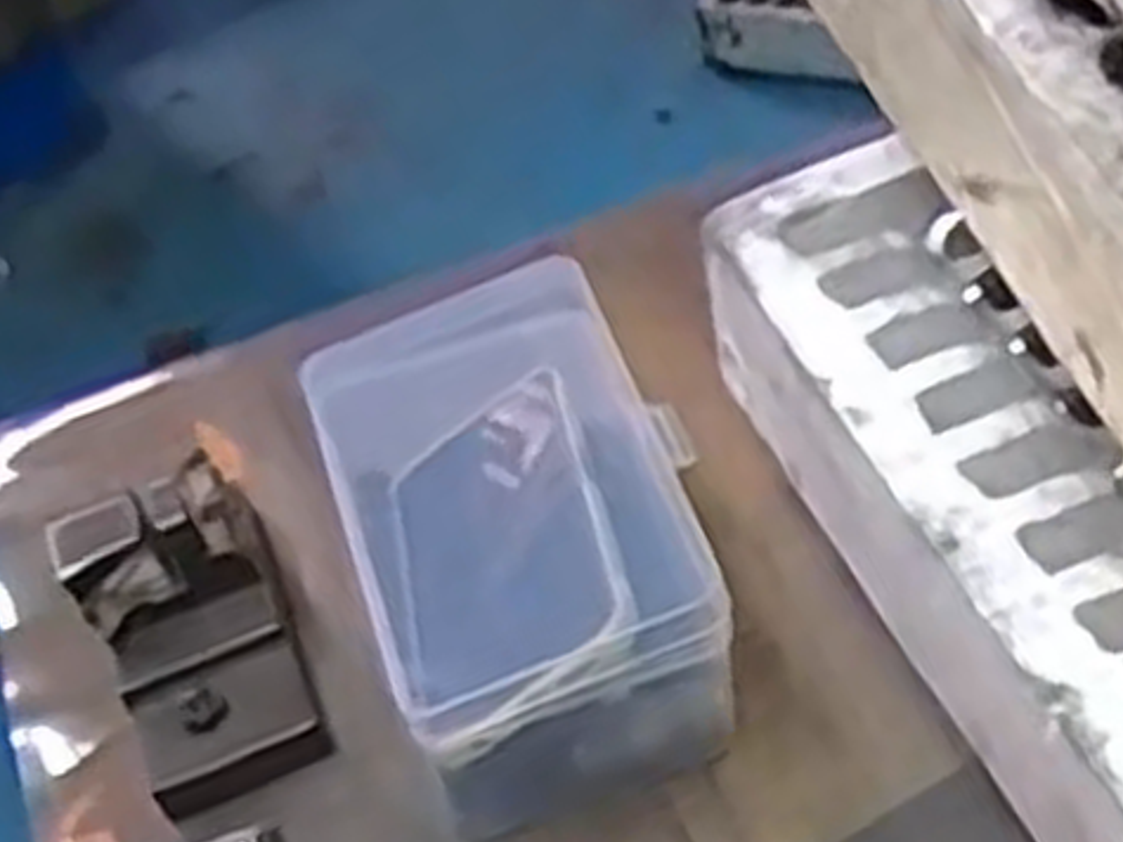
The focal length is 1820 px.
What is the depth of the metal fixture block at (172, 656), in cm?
64.2
